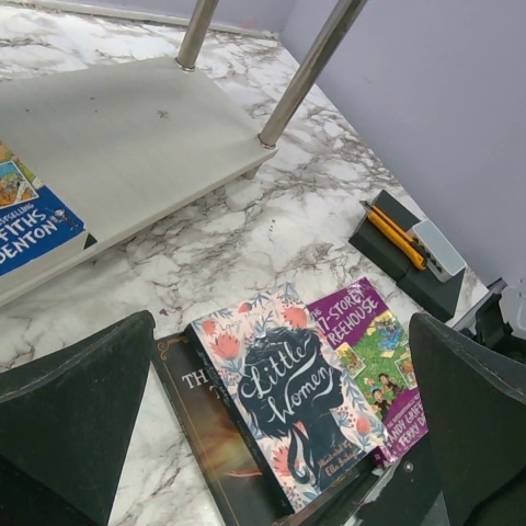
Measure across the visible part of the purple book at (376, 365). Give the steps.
Real size ≈ 20.2 cm
Edge pixels: (343, 289), (412, 445)
Apparent size = √((412 − 343)² + (445 − 289)²) = 171 px
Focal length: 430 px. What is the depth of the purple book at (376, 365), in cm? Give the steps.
Depth = focal length × real size ÷ apparent size = 430 × 20.2 ÷ 171 = 50.8 cm
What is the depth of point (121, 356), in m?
0.121
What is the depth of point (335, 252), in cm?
64.5
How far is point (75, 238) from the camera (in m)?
0.325
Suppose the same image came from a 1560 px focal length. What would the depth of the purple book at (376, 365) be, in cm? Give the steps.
Depth = focal length × real size ÷ apparent size = 1560 × 20.2 ÷ 171 = 184.3 cm
